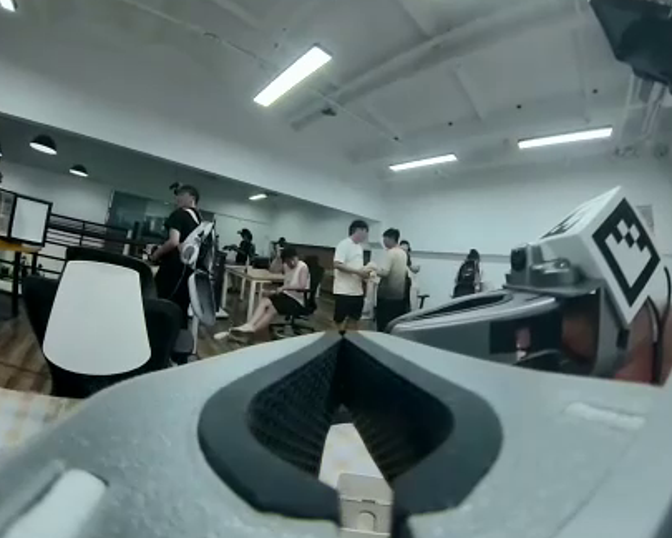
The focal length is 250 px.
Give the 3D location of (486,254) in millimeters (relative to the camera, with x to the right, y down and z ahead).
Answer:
(2706, -159, 4117)

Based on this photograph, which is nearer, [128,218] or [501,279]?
[501,279]

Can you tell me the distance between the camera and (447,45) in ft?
5.921

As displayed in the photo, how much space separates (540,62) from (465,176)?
2.661m

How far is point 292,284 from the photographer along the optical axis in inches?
124.73

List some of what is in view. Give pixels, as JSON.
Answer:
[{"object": "box", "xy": [364, 505]}]

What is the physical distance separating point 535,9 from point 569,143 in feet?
8.108

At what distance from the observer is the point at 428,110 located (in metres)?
3.082

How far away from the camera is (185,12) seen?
5.443ft

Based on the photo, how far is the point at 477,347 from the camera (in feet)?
0.447

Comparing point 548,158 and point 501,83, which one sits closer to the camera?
point 501,83

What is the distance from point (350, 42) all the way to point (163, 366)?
326.2 cm

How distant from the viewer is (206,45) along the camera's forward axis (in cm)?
217.5

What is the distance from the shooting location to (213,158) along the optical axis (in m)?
3.066

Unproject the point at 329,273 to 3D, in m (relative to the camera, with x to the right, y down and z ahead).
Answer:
(-0.160, 0.105, 6.012)

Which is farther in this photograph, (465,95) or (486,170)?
(486,170)

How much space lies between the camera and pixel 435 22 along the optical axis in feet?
5.223

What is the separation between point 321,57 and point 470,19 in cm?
157.3
